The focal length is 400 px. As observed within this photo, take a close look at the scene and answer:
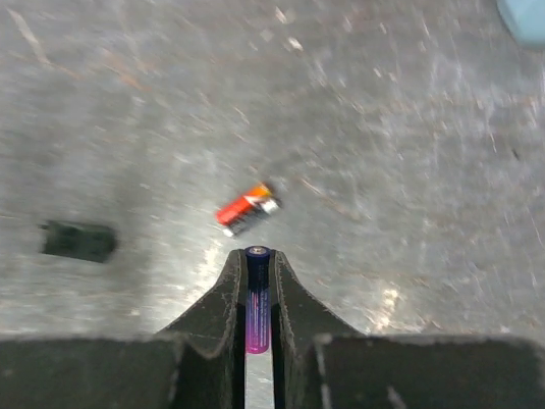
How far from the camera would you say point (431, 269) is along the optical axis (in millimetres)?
265

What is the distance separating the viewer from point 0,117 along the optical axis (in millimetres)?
339

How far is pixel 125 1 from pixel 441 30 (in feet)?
0.82

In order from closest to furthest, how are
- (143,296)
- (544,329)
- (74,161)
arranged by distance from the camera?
(544,329), (143,296), (74,161)

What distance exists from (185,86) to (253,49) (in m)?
0.06

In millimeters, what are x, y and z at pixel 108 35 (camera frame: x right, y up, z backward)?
(-136, 140, -328)

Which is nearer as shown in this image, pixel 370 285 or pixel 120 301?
pixel 370 285

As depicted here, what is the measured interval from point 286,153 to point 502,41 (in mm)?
164

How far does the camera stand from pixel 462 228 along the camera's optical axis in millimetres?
264

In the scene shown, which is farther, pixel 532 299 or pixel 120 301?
pixel 120 301

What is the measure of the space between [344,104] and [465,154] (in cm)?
8.8

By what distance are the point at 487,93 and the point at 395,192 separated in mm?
90

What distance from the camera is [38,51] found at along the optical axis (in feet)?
1.11

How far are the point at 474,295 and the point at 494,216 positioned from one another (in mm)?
53

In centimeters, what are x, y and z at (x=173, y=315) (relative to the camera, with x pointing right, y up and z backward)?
(-7.4, -8.3, -29.3)

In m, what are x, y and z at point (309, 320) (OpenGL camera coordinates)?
(0.008, -0.025, -0.084)

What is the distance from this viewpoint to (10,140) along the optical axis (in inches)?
13.18

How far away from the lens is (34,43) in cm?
34.0

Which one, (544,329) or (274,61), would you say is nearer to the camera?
(544,329)

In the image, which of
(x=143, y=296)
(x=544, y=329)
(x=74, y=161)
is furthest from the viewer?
(x=74, y=161)

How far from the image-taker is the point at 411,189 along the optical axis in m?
0.27

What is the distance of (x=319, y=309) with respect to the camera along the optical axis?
92 millimetres

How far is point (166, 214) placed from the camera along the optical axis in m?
0.30
